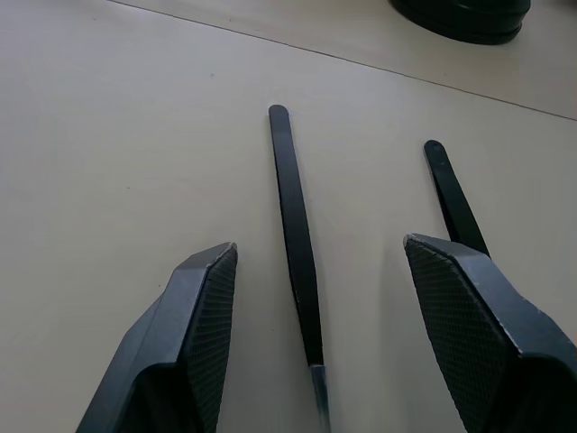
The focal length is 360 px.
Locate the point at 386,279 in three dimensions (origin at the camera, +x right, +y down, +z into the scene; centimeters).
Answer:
(3.2, 2.1, 11.5)

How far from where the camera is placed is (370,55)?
203 millimetres

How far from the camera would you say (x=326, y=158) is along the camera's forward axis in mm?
145

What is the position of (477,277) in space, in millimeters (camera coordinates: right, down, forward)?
(37, 12, 69)

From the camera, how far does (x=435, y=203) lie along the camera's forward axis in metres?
0.141

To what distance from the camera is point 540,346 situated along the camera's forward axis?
2.20 inches

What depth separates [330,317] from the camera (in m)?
0.105

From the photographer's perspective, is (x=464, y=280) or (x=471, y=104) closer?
(x=464, y=280)

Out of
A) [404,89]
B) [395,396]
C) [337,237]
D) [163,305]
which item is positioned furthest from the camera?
[404,89]

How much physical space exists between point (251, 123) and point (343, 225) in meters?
0.061

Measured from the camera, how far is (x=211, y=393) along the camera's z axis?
0.069 metres

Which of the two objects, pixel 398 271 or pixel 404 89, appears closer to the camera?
pixel 398 271

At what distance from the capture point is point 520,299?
6.4cm

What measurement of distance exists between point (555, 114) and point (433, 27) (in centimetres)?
9.4

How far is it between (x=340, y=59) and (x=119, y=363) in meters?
0.183

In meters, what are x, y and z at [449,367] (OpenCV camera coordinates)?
(0.034, 0.033, 0.075)

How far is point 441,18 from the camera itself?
228 mm

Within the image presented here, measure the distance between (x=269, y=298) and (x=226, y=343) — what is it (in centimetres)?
2.9

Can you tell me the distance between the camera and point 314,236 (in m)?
0.121

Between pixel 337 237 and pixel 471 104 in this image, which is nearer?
pixel 337 237

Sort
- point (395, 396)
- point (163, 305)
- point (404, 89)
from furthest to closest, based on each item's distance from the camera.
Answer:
point (404, 89)
point (395, 396)
point (163, 305)

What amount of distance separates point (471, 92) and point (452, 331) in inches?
6.69

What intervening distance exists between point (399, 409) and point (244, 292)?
52 millimetres
